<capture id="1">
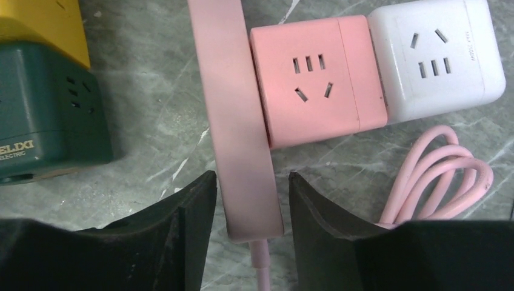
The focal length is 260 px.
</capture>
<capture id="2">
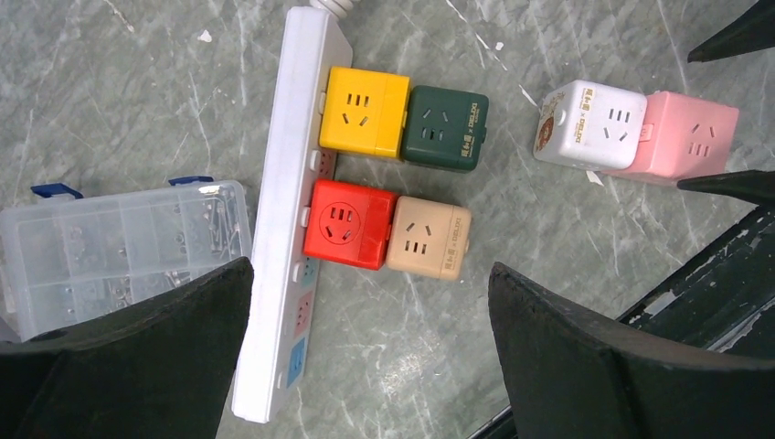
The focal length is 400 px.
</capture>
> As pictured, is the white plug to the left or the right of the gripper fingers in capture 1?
right
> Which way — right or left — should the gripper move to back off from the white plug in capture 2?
left
